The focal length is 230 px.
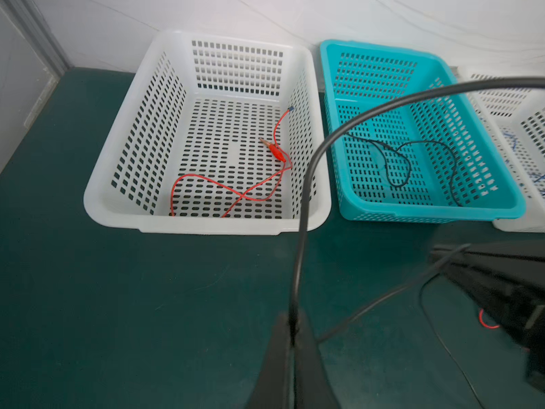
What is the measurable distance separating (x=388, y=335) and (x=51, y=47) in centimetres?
74.4

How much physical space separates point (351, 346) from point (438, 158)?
0.352m

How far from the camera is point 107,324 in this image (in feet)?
0.963

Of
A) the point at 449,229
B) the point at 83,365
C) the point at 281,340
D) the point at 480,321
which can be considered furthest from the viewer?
the point at 449,229

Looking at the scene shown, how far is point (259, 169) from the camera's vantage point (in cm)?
40.4

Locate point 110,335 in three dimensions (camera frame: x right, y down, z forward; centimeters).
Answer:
(-18.9, 14.3, 28.9)

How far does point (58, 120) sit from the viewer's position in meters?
0.426

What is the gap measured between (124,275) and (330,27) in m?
0.517

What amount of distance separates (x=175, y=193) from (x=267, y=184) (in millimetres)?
145

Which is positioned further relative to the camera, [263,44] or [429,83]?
[429,83]

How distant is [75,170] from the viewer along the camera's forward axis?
383mm

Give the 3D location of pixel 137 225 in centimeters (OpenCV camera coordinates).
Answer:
(-13.3, 1.9, 24.0)

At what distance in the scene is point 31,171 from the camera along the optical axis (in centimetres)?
37.7

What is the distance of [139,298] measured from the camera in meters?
0.308

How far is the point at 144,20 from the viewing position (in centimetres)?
42.9

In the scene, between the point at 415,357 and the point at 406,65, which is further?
the point at 406,65

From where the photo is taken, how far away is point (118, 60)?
49.6 cm

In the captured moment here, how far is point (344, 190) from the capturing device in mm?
276

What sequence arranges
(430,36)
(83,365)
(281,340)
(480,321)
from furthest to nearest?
(430,36) → (480,321) → (83,365) → (281,340)

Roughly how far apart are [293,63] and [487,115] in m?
0.351

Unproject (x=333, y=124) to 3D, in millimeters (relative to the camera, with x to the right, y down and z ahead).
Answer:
(90, -109, 325)

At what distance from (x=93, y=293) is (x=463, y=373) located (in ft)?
1.583

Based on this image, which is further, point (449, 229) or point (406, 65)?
point (406, 65)
